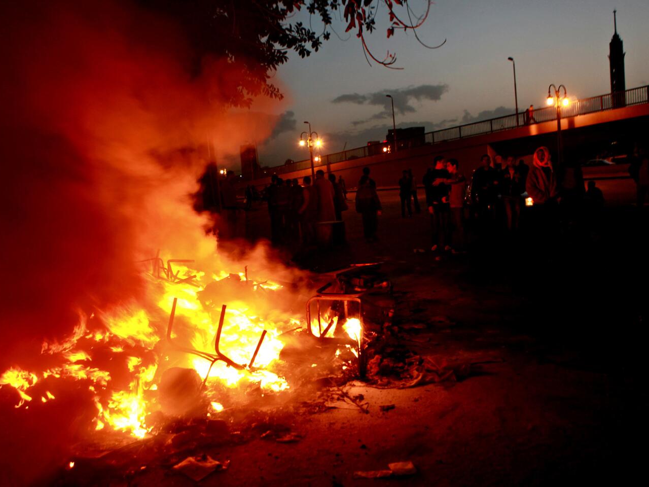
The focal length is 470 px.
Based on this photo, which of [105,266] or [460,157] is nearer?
[105,266]

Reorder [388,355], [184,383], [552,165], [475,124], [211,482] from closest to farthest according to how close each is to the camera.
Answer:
[211,482], [184,383], [388,355], [552,165], [475,124]

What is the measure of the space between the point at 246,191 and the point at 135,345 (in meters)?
24.3

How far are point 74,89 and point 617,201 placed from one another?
1546cm

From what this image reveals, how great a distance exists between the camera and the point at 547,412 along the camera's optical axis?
335cm

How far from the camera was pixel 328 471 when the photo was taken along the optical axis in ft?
9.44

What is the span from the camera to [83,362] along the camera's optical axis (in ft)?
12.7

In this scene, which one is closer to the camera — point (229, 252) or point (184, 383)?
point (184, 383)

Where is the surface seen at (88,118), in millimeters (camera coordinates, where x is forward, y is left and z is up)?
(5570, 2808, 1481)

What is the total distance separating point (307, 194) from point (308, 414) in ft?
26.4

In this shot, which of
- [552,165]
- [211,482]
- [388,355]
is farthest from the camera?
[552,165]

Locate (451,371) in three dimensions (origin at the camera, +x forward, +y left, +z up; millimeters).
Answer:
(4028, -1072, -1081)

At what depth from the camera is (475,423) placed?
10.8 ft

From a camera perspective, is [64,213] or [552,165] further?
[552,165]

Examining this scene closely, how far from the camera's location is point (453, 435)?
3.17m

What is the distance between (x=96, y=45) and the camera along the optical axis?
5614mm

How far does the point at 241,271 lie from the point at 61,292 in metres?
3.70

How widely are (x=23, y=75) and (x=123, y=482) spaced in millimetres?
4207

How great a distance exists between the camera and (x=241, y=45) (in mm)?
8653

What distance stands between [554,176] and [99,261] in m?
7.75

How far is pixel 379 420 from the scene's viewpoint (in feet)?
11.3

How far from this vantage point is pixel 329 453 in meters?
3.07

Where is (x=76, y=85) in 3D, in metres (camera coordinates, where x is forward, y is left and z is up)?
(5.42, 2.87, 1.83)
